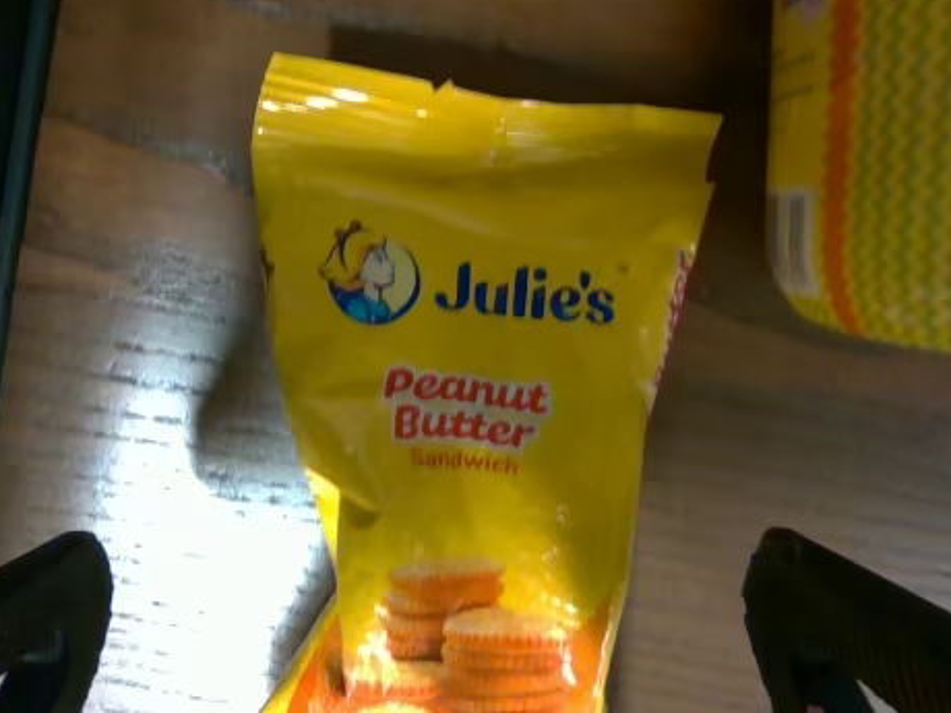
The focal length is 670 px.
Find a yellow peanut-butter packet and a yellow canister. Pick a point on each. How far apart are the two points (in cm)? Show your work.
Yellow peanut-butter packet: pixel (480, 220), depth ≈ 8.8 cm
Yellow canister: pixel (927, 156), depth ≈ 6.3 cm
Difference in the image plane ≈ 4.0 cm
Depth difference = 8.8 − 6.3 = 2.5 cm
Distance = √(difference in the image plane² + depth difference²) = √(4.0² + 2.5²) = 4.7 cm
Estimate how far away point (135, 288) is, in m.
0.110
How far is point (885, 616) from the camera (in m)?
0.069
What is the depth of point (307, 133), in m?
0.088
